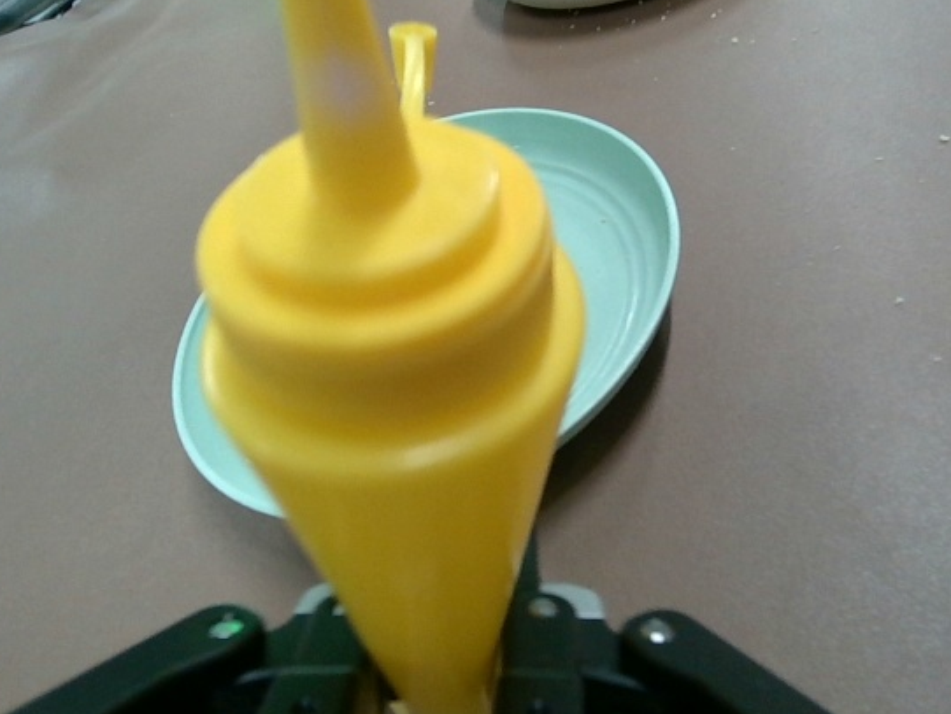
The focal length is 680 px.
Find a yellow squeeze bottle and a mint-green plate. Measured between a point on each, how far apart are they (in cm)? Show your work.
Yellow squeeze bottle: pixel (392, 348), depth: about 6.9 cm
Mint-green plate: pixel (609, 195), depth: about 27.1 cm
Gap across the image: about 7.2 cm
Depth gap = 27.1 - 6.9 = 20.2 cm
Distance = sqrt(gap across the image^2 + depth gap^2) = sqrt(7.2^2 + 20.2^2) = 21.4 cm
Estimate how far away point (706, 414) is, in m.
0.208
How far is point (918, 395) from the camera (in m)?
0.190
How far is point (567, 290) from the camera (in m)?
0.088
